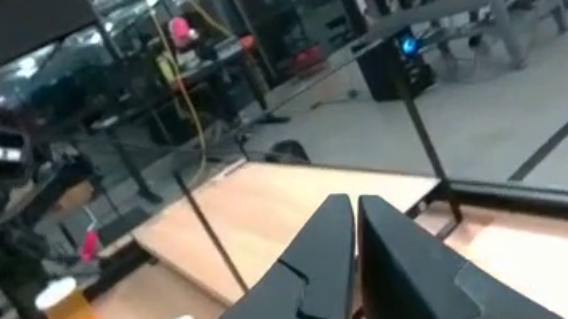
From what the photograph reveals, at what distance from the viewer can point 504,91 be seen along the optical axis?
2827mm

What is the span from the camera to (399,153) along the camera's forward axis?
2756 mm

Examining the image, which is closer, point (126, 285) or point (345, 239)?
point (345, 239)

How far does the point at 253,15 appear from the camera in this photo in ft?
15.730

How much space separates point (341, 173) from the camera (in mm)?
581

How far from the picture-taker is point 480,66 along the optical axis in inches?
133.47

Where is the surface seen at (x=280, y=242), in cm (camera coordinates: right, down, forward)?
(-0.2, 7.7, 49.8)

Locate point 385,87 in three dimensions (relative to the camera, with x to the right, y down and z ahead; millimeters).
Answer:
(699, -493, 3564)

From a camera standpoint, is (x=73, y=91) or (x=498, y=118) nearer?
(x=498, y=118)

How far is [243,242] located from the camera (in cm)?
54.0

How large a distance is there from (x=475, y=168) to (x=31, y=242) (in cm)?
189.2

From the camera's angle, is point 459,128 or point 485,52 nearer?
point 459,128

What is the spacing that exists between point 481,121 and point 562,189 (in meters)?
2.355

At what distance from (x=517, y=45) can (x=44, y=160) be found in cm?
285.4

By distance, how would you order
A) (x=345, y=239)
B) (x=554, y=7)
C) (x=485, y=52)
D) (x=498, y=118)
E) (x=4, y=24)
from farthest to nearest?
1. (x=4, y=24)
2. (x=485, y=52)
3. (x=554, y=7)
4. (x=498, y=118)
5. (x=345, y=239)

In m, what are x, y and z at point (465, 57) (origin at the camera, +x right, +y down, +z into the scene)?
(1.300, -0.730, 3.654)

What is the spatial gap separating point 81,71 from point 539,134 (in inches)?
139.95

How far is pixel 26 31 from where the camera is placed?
14.200ft

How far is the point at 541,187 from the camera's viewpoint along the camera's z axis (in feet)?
1.380

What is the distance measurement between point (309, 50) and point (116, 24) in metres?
1.722

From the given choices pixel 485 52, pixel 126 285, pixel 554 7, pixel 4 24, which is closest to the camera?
pixel 126 285

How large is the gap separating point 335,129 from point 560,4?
65.43 inches

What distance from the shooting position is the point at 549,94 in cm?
249.3
